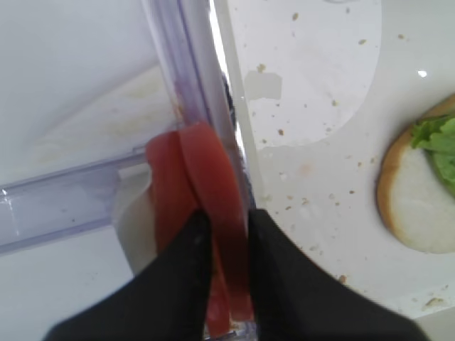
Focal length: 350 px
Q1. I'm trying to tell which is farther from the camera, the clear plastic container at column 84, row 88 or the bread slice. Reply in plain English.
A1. As for the clear plastic container at column 84, row 88 and the bread slice, the farther away is the bread slice.

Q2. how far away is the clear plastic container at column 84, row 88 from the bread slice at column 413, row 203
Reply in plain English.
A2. The clear plastic container at column 84, row 88 lies at a distance from the bread slice at column 413, row 203 of about 168 mm.

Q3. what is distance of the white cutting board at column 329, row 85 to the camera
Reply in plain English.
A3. The scene depth at the white cutting board at column 329, row 85 is 163 mm.

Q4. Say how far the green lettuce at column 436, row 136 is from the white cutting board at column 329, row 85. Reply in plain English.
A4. The green lettuce at column 436, row 136 and the white cutting board at column 329, row 85 are 51 mm apart.

